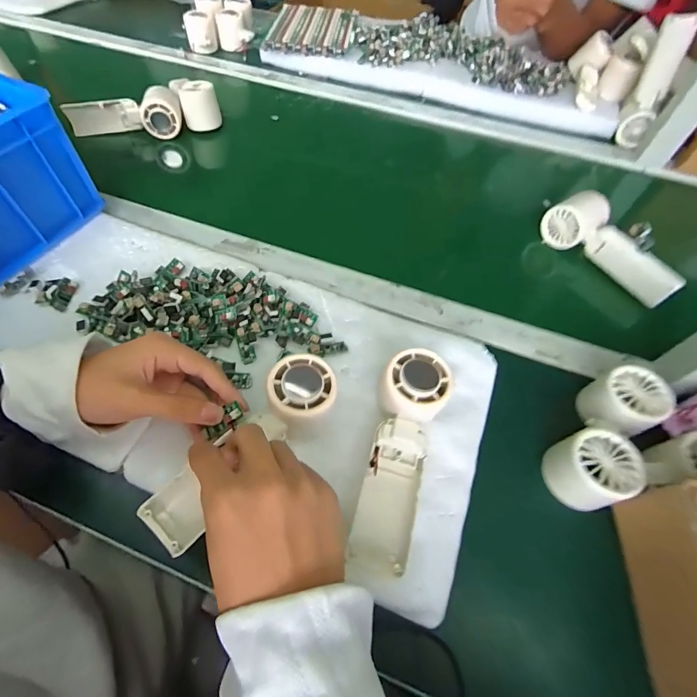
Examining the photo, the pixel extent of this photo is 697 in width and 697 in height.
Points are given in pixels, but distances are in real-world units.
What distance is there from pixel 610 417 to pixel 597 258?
23.3cm

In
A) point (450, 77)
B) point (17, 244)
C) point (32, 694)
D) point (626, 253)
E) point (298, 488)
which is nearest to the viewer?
point (298, 488)

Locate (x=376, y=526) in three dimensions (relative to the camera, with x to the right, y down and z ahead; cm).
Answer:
(1.9, 12.8, 26.6)

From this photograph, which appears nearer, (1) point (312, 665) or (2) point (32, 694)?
(1) point (312, 665)

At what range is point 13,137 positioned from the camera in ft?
1.110

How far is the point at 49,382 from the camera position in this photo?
0.250 metres

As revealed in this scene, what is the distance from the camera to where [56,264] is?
1.312ft

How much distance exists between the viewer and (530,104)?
649 millimetres

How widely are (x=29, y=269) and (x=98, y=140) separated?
1.003 feet

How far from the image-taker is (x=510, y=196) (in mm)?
849

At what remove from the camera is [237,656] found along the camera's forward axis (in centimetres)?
17.0

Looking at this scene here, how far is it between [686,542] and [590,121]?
25.63 inches

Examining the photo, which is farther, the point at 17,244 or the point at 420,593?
the point at 17,244

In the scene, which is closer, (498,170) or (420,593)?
(420,593)

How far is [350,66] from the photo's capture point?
698 millimetres

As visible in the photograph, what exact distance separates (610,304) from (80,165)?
65.3 centimetres

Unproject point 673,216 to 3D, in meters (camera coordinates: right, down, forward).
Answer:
(0.538, -0.218, 0.642)

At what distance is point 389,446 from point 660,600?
0.210m

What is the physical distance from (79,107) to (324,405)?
608 millimetres

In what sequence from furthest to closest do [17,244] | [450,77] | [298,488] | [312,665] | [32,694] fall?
[450,77], [17,244], [32,694], [298,488], [312,665]

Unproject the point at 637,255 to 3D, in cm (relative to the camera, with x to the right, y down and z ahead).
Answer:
(32.5, -10.5, 43.6)

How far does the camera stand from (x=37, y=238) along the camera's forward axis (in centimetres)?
39.7

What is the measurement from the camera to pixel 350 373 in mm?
357
